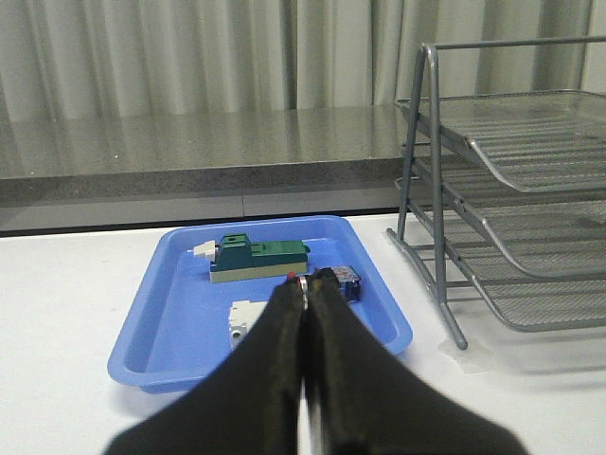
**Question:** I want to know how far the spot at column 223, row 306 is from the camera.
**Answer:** 20.4in

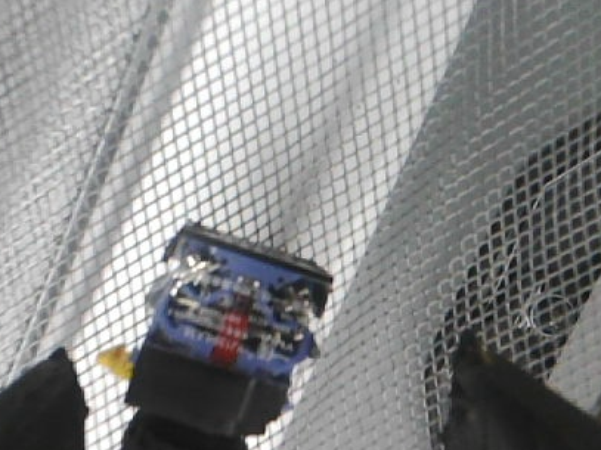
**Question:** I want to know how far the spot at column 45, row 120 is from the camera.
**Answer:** 10.2in

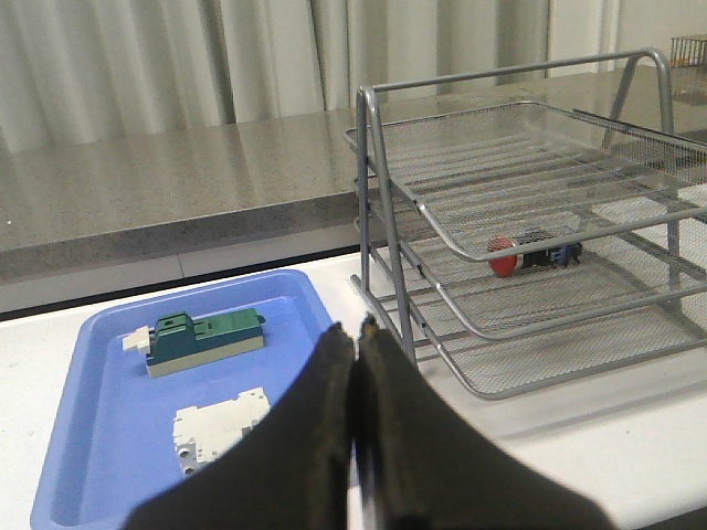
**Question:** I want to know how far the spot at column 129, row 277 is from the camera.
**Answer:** 28.8in

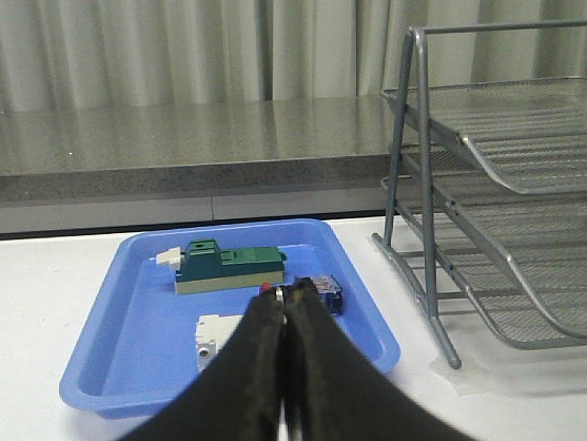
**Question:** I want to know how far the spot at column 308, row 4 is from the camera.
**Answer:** 48.7in

